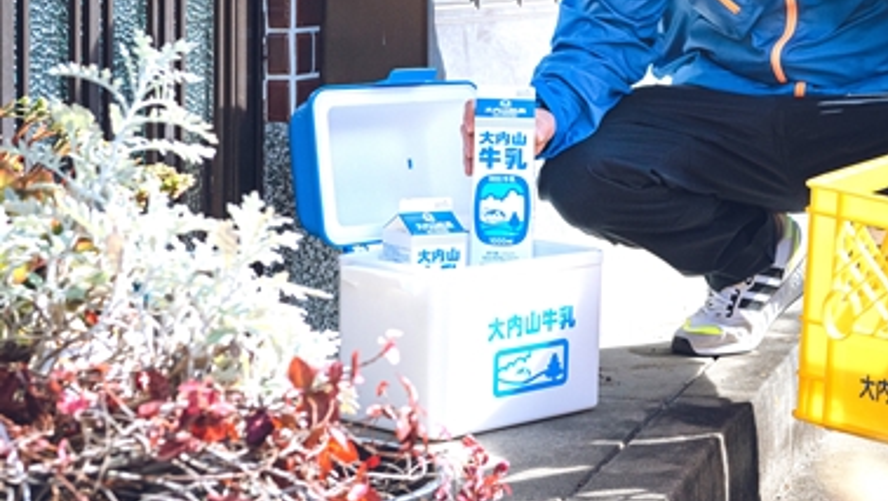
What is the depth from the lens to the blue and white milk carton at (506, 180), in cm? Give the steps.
Opposite edges: (505, 96), (502, 261)
Real span across the view: about 33.0 cm
Span in pixels = sqrt((505 - 502)^2 + (261 - 96)^2) = 165 px
Focal length: about 1730 px
Distance from the camera = focal length * real span / span in pixels = 1730 * 33.0 / 165 = 346.0 cm
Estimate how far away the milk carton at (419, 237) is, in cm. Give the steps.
Opposite edges: (382, 233), (467, 233)
Real span across the view: about 16.9 cm
Span in pixels = 467 - 382 = 85 px
Distance from the camera = focal length * real span / span in pixels = 1730 * 16.9 / 85 = 344.0 cm
